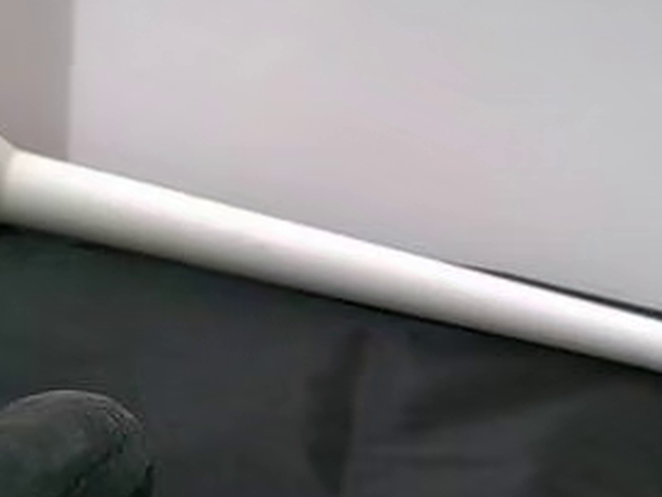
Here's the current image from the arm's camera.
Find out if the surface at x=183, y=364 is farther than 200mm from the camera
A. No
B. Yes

B

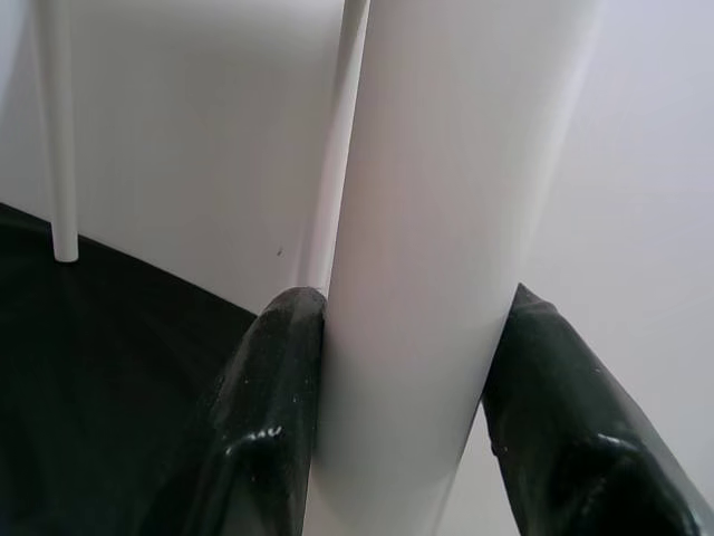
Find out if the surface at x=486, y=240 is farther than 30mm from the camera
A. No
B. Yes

B

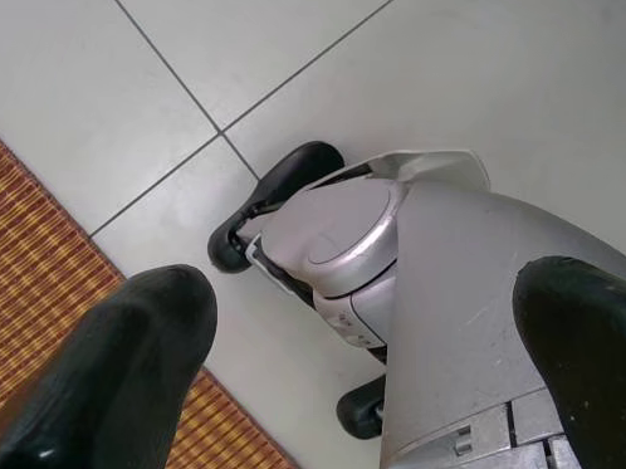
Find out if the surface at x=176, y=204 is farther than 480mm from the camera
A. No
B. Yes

B

